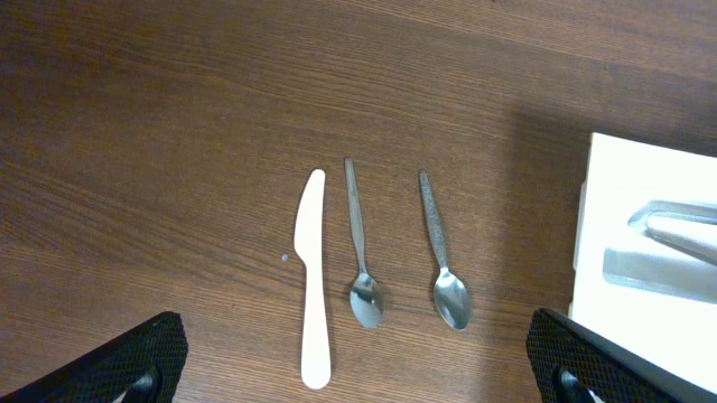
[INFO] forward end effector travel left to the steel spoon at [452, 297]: 16 centimetres
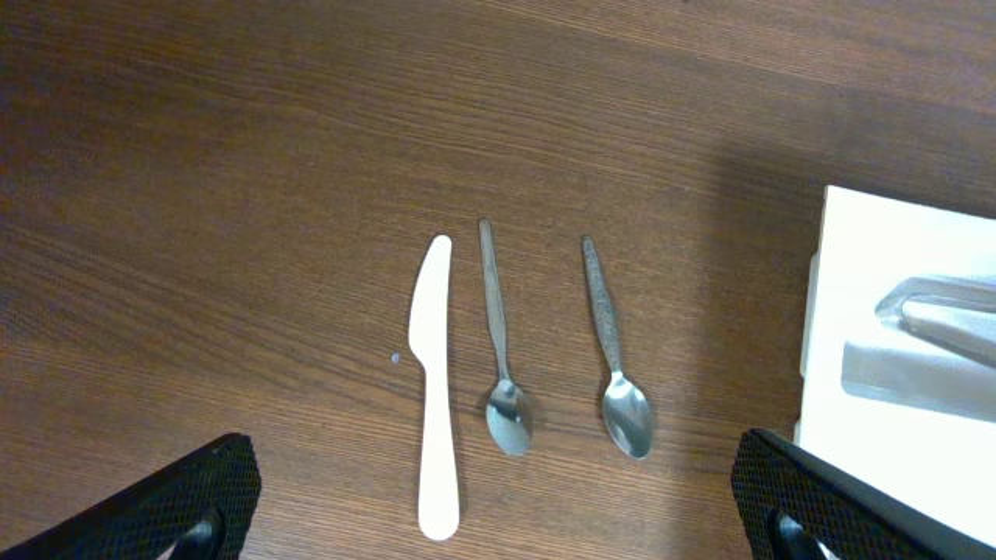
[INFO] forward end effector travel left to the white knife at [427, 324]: 19 centimetres
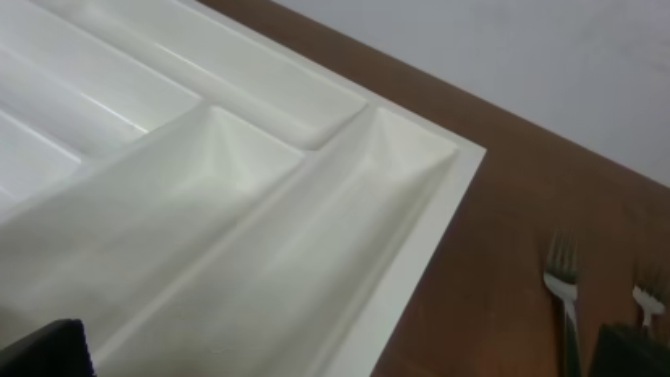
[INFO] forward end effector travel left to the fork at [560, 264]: 26 centimetres
